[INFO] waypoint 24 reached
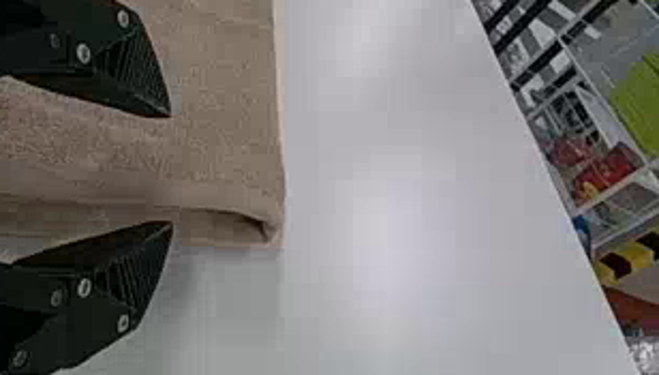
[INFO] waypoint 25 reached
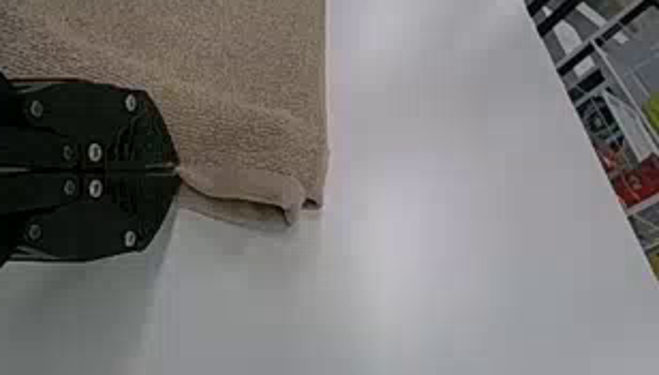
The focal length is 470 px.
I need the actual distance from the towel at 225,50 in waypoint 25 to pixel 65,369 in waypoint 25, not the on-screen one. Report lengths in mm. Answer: 187
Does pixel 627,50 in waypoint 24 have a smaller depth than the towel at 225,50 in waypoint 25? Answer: No
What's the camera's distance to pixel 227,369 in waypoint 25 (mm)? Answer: 178
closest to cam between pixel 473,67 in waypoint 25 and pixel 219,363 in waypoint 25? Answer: pixel 219,363 in waypoint 25
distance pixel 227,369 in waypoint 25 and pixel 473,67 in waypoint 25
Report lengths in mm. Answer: 398
